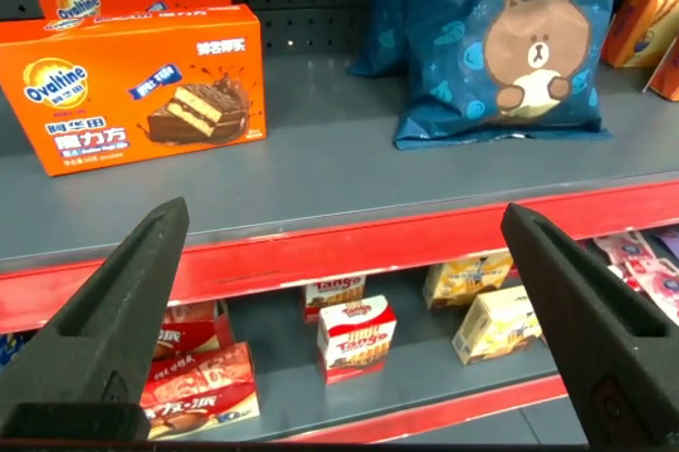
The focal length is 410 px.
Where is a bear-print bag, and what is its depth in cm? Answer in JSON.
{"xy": [503, 54], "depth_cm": 32.9}
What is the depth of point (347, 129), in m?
0.395
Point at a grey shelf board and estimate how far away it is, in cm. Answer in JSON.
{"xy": [322, 176], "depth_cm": 34.3}
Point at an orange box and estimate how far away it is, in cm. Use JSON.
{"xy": [135, 88], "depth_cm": 30.7}
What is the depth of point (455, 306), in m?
0.755
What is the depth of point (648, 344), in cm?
7.3
